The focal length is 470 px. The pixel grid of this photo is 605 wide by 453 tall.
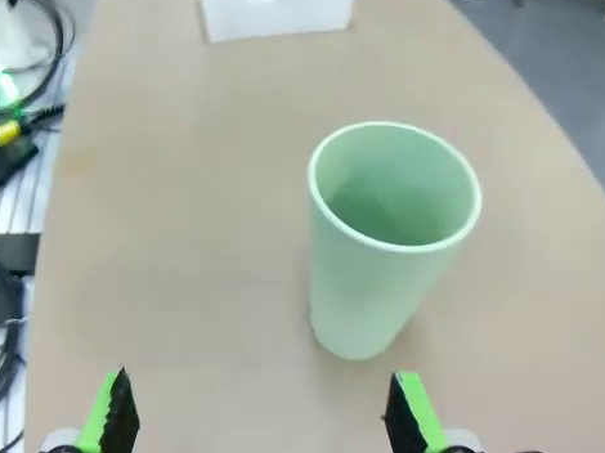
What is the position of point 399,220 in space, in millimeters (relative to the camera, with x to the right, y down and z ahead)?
(63, -4, 297)

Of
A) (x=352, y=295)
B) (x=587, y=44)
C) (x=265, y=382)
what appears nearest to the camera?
(x=352, y=295)

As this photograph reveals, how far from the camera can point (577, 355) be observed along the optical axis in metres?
0.34

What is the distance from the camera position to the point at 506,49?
229.8 cm

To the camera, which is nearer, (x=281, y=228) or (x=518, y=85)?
(x=281, y=228)

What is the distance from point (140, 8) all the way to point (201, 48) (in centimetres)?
18.1

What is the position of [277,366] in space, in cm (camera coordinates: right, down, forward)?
(-1.7, 10.1, 32.9)

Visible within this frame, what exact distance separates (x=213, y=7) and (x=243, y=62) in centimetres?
8.2

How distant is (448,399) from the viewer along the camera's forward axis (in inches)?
12.53

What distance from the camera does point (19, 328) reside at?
468mm

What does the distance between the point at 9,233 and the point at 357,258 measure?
545 millimetres

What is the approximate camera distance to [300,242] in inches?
15.63

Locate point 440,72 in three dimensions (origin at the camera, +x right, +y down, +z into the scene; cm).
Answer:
(18.2, -20.0, 57.1)

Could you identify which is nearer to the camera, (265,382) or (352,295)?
(352,295)

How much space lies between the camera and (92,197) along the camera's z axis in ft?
1.37

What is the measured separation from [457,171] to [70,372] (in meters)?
0.30

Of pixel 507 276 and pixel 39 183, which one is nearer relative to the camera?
pixel 507 276

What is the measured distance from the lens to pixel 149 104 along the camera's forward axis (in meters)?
0.51

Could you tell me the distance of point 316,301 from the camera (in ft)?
1.01

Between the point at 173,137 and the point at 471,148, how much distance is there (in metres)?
0.32

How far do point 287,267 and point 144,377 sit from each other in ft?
0.47

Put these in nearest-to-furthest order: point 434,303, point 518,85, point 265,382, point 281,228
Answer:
point 265,382, point 434,303, point 281,228, point 518,85

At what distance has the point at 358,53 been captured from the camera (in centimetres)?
58.3
